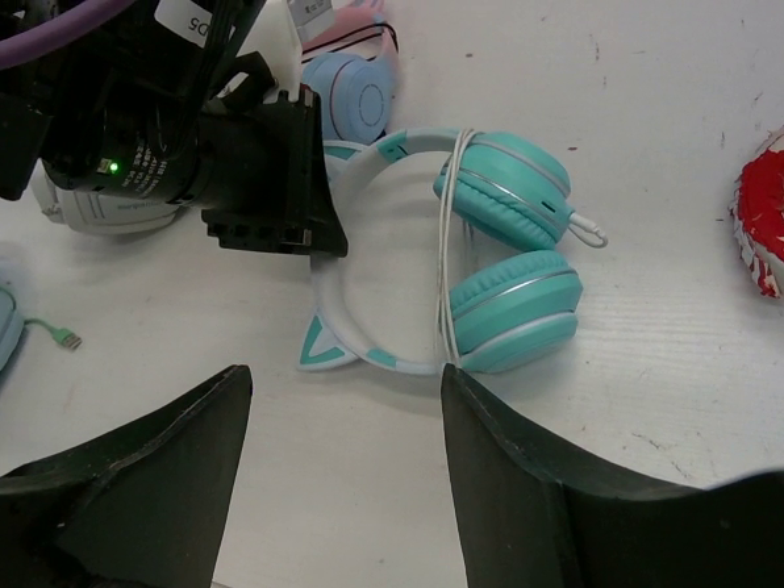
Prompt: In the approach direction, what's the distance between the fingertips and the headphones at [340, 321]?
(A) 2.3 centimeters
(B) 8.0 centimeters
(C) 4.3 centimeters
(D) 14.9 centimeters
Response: (D) 14.9 centimeters

